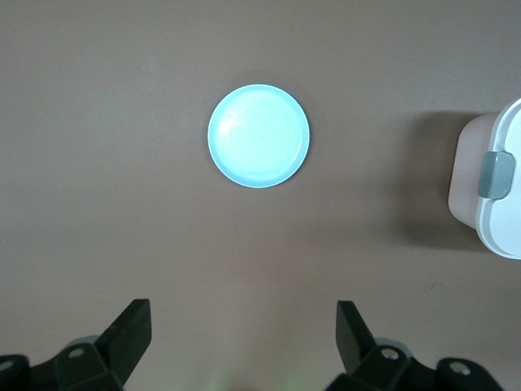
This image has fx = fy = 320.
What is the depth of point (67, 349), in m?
0.106
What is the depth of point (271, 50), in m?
0.565
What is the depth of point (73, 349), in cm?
10.5
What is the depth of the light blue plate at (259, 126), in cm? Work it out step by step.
Actual size ≈ 18.5 cm
Edge pixels: (258, 85), (258, 187)
Apparent size = 187 − 85 = 102 px
Distance from the camera = focal length × actual size ÷ apparent size = 320 × 18.5 ÷ 102 = 58.0 cm
